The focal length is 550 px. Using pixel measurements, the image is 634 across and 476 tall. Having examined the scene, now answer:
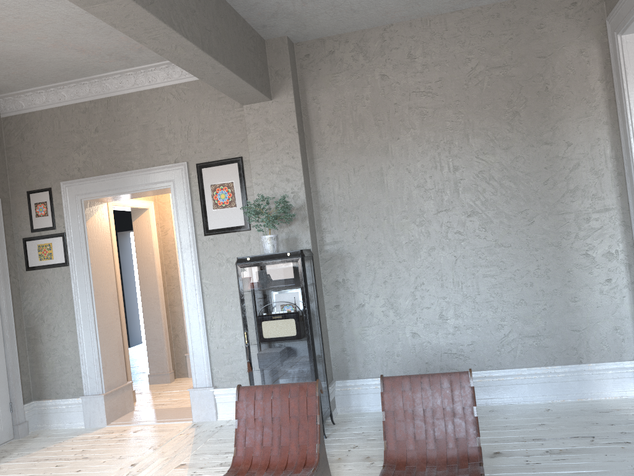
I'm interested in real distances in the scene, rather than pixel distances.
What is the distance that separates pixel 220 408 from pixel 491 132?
11.3ft

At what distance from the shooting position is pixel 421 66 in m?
4.67

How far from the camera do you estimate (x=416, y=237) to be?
15.4 ft

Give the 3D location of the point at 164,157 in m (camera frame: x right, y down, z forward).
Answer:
(-1.66, -0.76, 5.16)

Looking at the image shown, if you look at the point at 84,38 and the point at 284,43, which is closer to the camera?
the point at 84,38

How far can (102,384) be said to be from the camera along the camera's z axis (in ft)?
17.5

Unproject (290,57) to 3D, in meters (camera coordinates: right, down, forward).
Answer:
(-0.43, -1.55, 4.73)

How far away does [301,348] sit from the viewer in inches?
168

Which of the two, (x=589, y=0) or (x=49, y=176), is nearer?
(x=589, y=0)

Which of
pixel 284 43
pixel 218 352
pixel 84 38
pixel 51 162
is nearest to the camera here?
pixel 84 38

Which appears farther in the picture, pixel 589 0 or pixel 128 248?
pixel 128 248

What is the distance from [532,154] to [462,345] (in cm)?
169

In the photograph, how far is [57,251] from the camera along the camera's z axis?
5.40m

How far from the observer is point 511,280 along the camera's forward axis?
14.9ft

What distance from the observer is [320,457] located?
2.99m

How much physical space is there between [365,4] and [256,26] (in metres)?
0.91

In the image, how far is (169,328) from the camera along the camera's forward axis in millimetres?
7093

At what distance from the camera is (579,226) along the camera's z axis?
4421mm

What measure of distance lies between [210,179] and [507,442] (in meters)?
3.31

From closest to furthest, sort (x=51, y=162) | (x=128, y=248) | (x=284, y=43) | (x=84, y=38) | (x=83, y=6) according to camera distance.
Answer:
(x=83, y=6), (x=84, y=38), (x=284, y=43), (x=51, y=162), (x=128, y=248)

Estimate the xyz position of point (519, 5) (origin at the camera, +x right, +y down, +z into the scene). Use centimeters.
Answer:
(146, -191, 450)

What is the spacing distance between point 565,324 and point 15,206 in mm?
5288

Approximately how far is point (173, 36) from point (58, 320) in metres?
3.50
